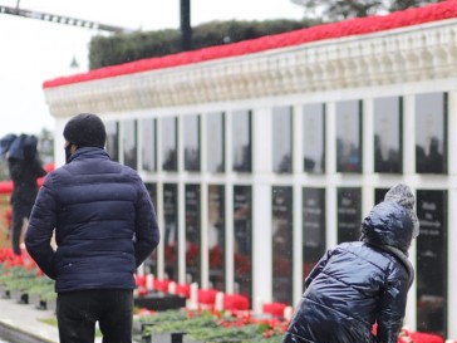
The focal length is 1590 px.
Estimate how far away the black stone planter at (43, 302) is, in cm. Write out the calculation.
Edge pixels: (27, 301), (55, 303)
Real size: about 36.3 cm
Size in the image = sqrt((55 - 27)^2 + (303 - 301)^2) = 28 px
Depth = focal length * real size / size in the image = 1590 * 36.3 / 28 = 2061.3 cm
